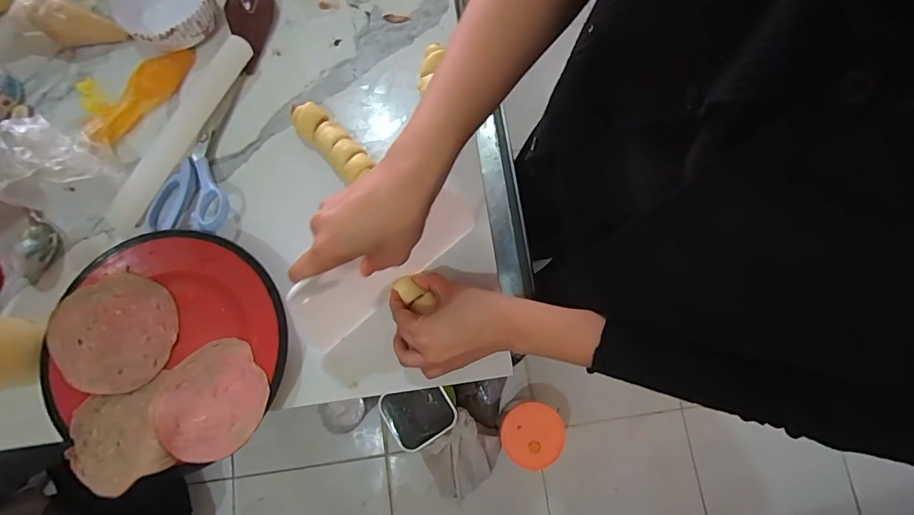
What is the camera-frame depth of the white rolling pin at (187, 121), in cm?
45.4
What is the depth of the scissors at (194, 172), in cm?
45.4
